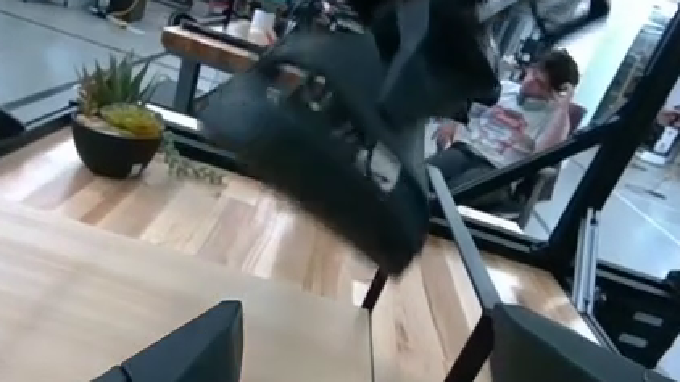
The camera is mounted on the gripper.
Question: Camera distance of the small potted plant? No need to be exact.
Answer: Roughly 591 millimeters.

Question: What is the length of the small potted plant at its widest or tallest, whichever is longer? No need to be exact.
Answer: 148 millimeters or so.

